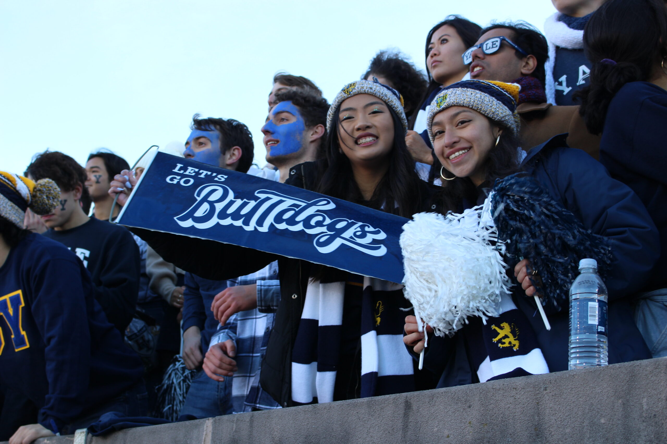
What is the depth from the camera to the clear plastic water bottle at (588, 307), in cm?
208.8
